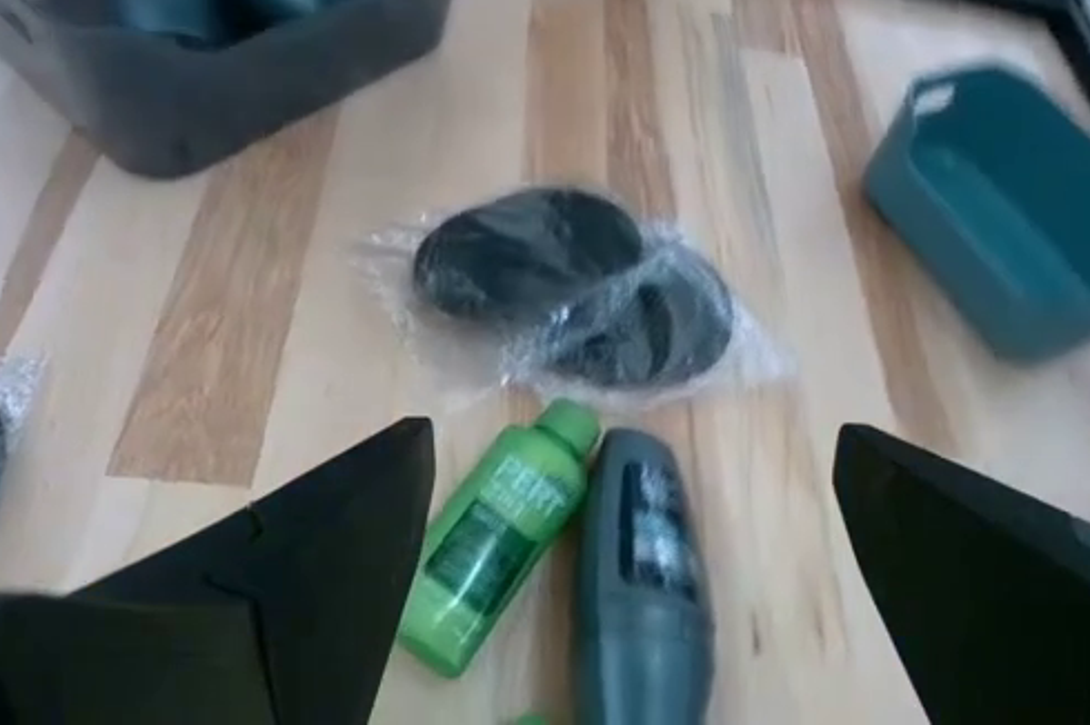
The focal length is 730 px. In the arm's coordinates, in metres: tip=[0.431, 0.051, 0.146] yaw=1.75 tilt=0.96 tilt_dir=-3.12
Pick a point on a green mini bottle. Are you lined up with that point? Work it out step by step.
Green mini bottle: pixel (501, 521)
Going straight down, the gripper lands at: (492, 643)
Offset right in the image ≈ -0.002 m
Offset up in the image ≈ 0.032 m
Image right, in the arm's axes = (cos(yaw), sin(yaw)) = (cos(1.75), sin(1.75)) = (-0.178, 0.984)
Image up, in the arm's axes = (-sin(yaw), cos(yaw)) = (-0.984, -0.178)
Move = offset right × image right + offset up × image up = -0.002 × (-0.178, 0.984) + 0.032 × (-0.984, -0.178) = (-0.031, -0.008) m
Goal = tip + move = (0.431, 0.051) + (-0.031, -0.008) = (0.400, 0.043) m
Length of the move = √((-0.031)² + (-0.008)²) = 0.032 m
Lined up (within 0.02 m)? 0.032 ≥ 0.02, so no
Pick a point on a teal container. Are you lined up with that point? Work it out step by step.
Teal container: pixel (1059, 247)
Going straight down, the gripper lands at: (492, 643)
Offset right in the image ≈ 0.300 m
Offset up in the image ≈ 0.211 m
Image right, in the arm's axes = (cos(yaw), sin(yaw)) = (cos(1.75), sin(1.75)) = (-0.178, 0.984)
Image up, in the arm's axes = (-sin(yaw), cos(yaw)) = (-0.984, -0.178)
Move = offset right × image right + offset up × image up = 0.300 × (-0.178, 0.984) + 0.211 × (-0.984, -0.178) = (-0.261, 0.258) m
Goal = tip + move = (0.431, 0.051) + (-0.261, 0.258) = (0.170, 0.309) m
Length of the move = √((-0.261)² + 0.258²) = 0.367 m
Lined up (within 0.02 m)? 0.367 ≥ 0.02, so no
